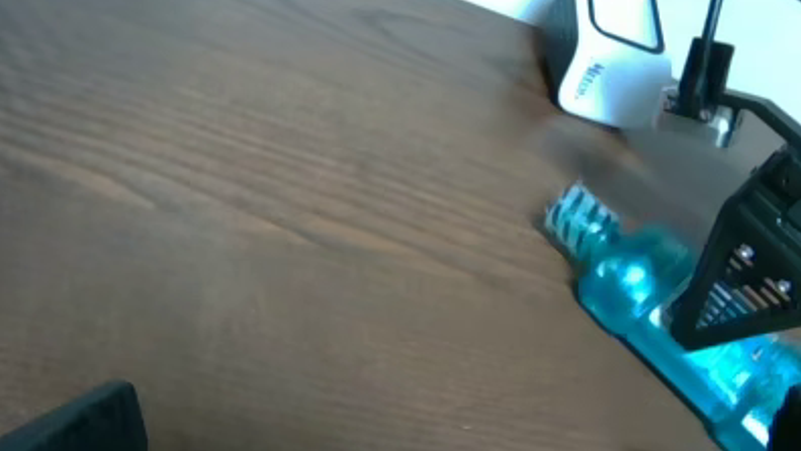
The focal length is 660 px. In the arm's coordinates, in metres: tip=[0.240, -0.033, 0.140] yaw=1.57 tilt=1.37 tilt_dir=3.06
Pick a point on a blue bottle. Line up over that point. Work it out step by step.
Blue bottle: pixel (729, 379)
Going straight down, the gripper lands: below the image
Gap right in the image ≈ 0.200 m
Gap up in the image ≈ 0.142 m
Image right, in the arm's axes = (cos(yaw), sin(yaw)) = (cos(1.57), sin(1.57)) = (0.001, 1.000)
Image up, in the arm's axes = (-sin(yaw), cos(yaw)) = (-1.000, 0.001)
Move = gap right * image right + gap up * image up = 0.200 * (0.001, 1.000) + 0.142 * (-1.000, 0.001) = (-0.142, 0.200) m
Target = tip + move = (0.240, -0.033) + (-0.142, 0.200) = (0.098, 0.167) m
Length of the move = sqrt((-0.142)^2 + 0.200^2) = 0.245 m
Lined up to begin with (within 0.02 m)? 0.245 >= 0.02, so no
